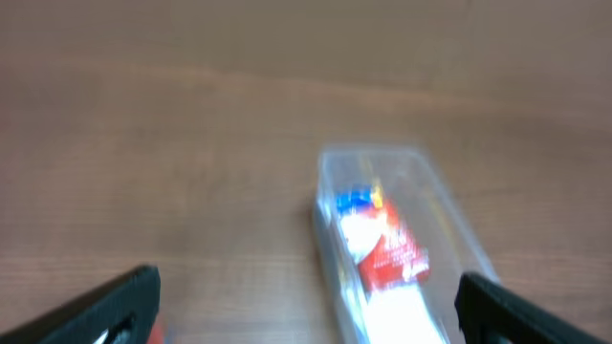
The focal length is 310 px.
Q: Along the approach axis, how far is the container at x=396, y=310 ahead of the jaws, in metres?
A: 0.144 m
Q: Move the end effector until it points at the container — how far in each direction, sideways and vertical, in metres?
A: right: 0.089 m, down: 0.184 m
